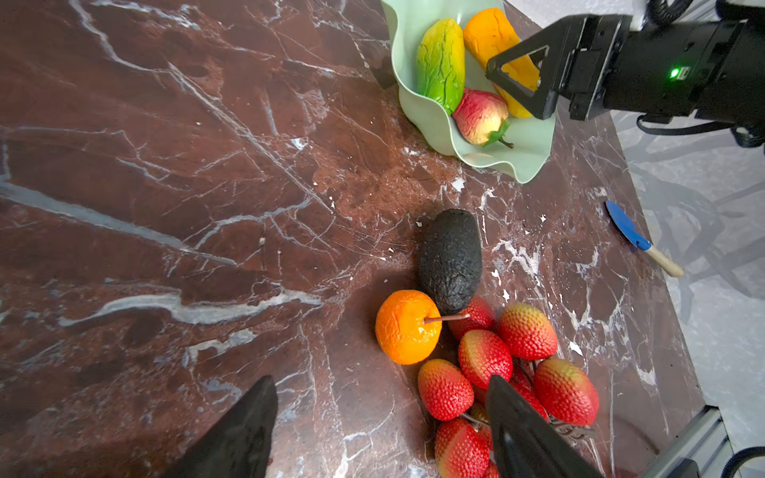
If a gradient fades the image to black at its bottom edge, which of the red strawberry at 479,116 or the orange at 407,326 would be dimmed more?
Answer:
the orange
If the robot must leave behind whichever item appears nearer the top of the photo, which of the red strawberry at 479,116 or the orange at 407,326 does it take?
Answer:
the orange
